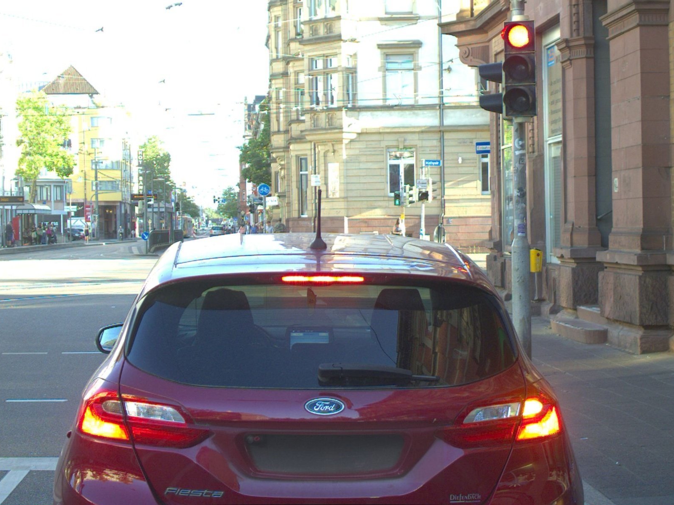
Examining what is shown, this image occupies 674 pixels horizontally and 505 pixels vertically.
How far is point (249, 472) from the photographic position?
4.18 meters

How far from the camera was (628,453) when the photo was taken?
8.98 m

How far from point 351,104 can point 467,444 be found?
58477 millimetres

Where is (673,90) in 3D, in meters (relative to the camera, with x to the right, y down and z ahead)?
(3.38, -1.61, 14.53)

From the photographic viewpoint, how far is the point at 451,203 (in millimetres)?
62653

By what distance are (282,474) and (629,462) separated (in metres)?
4.99

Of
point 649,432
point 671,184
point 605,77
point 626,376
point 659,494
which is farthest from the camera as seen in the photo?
point 605,77

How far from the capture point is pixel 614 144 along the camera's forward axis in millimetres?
17358

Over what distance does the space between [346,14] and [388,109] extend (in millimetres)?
7559

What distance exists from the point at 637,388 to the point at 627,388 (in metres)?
0.12

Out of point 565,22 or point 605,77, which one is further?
point 565,22

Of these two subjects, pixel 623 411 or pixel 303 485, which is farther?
pixel 623 411

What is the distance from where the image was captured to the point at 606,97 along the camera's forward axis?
1727 cm

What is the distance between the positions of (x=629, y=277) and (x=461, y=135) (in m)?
47.5

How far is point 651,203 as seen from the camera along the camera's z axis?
14.7 m

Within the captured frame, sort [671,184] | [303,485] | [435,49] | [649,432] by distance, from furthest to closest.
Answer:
[435,49], [671,184], [649,432], [303,485]

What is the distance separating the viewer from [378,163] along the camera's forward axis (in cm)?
6279

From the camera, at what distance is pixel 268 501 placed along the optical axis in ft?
13.8

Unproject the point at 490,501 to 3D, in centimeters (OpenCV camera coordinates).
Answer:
(45, 72, 422)

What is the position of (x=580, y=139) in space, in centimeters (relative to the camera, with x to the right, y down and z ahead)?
(299, -138, 1774)

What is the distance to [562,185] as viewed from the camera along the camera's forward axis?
65.0 ft

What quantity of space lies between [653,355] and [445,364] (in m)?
10.6

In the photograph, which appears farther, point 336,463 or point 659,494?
point 659,494
